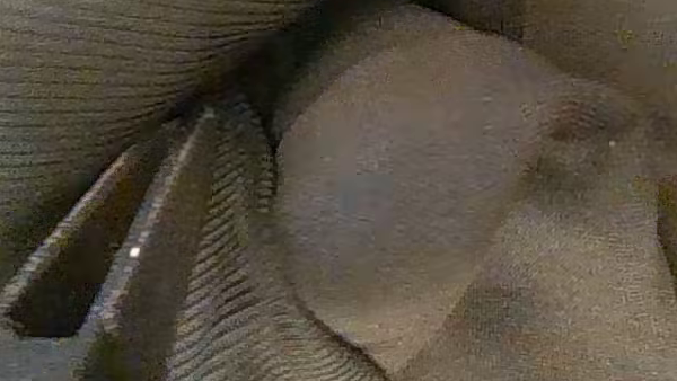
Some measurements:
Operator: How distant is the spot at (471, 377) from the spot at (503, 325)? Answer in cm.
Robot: That's roughly 1.2 cm.
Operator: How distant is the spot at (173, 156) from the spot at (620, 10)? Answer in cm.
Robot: That's roughly 10.2 cm.
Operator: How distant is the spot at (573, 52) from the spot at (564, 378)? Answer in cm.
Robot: That's roughly 7.1 cm.
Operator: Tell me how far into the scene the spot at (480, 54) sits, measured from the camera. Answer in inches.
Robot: Estimated at 4.7 in.
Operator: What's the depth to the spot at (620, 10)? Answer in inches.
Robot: Estimated at 6.0 in.
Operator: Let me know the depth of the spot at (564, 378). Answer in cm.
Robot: About 13.8 cm.
